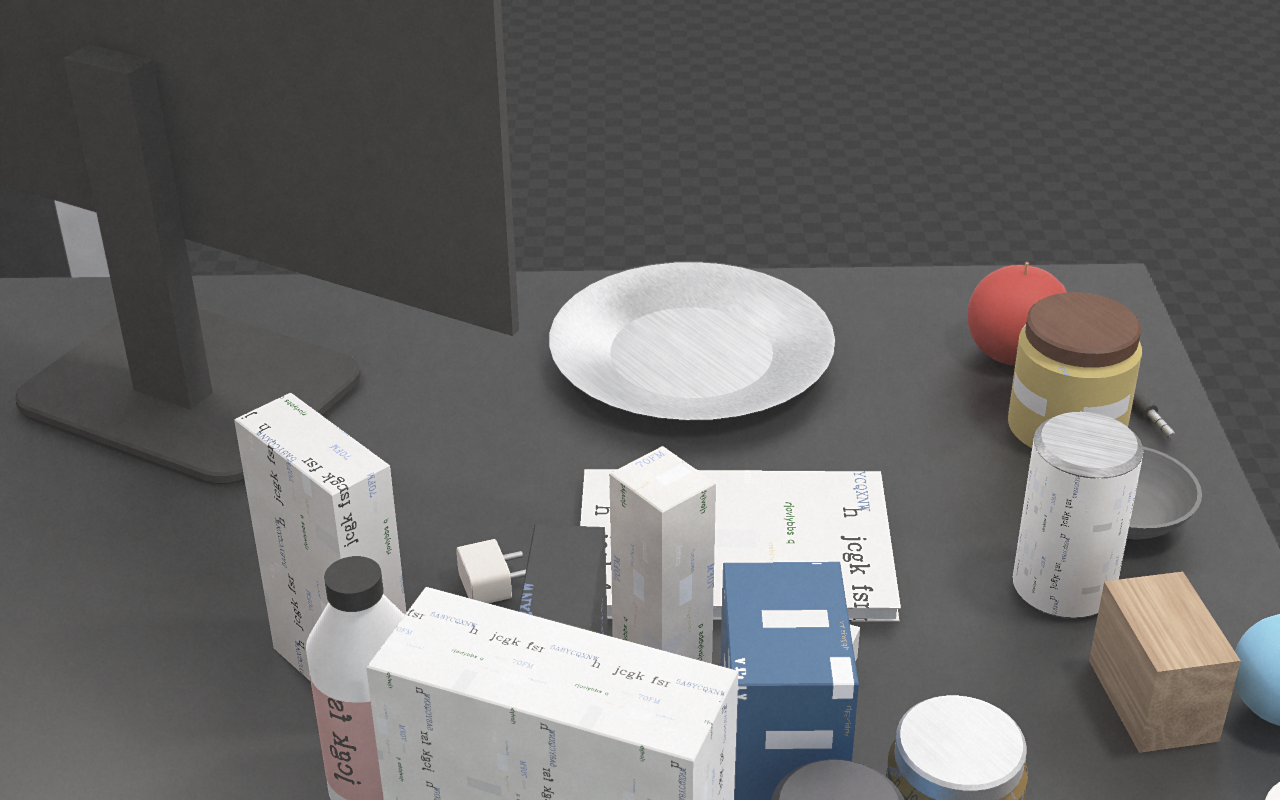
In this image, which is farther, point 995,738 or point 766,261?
point 766,261

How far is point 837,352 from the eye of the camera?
4.541ft

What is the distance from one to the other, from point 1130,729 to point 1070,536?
12.2cm

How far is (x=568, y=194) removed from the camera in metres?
3.482

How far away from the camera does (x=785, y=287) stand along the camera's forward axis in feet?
4.690

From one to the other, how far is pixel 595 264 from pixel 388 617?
235.1 cm

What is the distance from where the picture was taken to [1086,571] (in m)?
1.105

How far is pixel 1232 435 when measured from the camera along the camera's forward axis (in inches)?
111.04

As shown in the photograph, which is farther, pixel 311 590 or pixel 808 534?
pixel 808 534

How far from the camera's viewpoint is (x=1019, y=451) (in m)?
1.278

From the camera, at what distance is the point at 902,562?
1.179m

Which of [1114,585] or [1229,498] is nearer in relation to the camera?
[1114,585]

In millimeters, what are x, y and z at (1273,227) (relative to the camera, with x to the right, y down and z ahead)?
(1204, -328, 3358)

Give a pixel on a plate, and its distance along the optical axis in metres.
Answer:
(692, 341), 1.391 metres

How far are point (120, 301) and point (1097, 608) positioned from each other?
2.350ft

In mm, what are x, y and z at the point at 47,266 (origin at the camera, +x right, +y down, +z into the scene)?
(-863, -194, 2572)

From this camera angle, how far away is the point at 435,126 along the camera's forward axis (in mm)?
1085

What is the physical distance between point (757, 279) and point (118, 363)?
0.509 m

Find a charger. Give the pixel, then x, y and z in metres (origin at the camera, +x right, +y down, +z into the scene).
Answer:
(486,571), at (-0.099, 0.110, 1.137)
